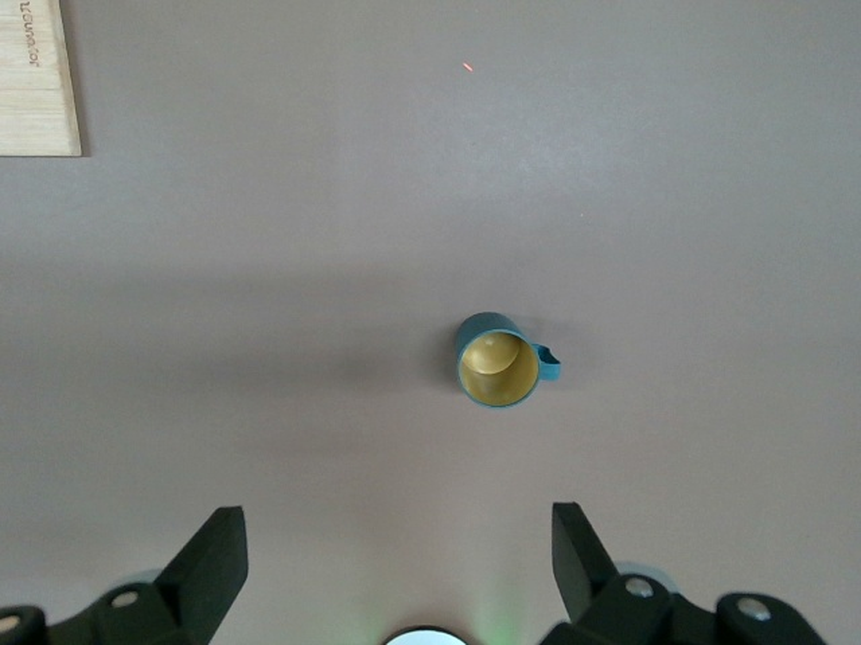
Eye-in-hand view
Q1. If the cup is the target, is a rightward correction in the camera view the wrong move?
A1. no

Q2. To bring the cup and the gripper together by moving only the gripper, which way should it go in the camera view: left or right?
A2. right

